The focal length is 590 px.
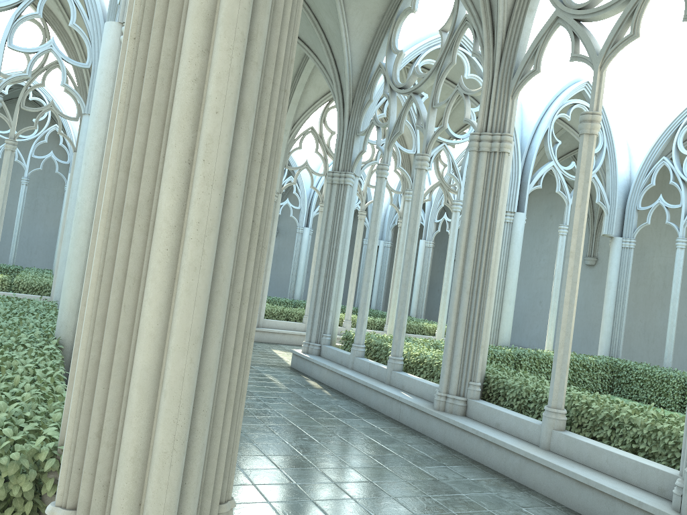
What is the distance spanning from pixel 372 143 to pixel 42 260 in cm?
1867

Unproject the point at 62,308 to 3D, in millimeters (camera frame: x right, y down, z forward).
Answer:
(-2720, 489, 5749)

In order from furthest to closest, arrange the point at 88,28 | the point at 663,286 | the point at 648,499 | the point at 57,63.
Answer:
the point at 663,286 → the point at 57,63 → the point at 88,28 → the point at 648,499

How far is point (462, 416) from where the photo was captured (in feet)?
24.8

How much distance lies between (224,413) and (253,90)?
53.1 inches

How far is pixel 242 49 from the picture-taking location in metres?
2.31

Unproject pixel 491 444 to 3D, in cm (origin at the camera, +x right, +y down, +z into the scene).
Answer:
(167, 211, 671)

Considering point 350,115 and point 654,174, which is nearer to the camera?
point 350,115

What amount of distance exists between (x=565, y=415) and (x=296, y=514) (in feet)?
11.7

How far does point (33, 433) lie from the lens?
3.03 metres

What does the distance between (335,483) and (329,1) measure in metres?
8.97

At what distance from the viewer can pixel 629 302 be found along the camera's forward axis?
796 inches

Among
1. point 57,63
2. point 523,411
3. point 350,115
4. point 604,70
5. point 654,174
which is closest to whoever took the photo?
point 604,70

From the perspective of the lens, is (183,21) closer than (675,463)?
Yes

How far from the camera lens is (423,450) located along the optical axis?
7013 millimetres

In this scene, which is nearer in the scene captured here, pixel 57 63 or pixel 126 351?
pixel 126 351

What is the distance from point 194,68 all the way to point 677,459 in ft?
18.8

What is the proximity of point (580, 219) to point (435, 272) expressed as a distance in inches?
953

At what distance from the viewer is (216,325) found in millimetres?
2369

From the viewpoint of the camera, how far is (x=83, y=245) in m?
5.76

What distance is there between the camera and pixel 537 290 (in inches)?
948

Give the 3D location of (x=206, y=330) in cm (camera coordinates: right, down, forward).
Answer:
(-54, 29, 235)

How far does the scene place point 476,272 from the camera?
25.6 ft
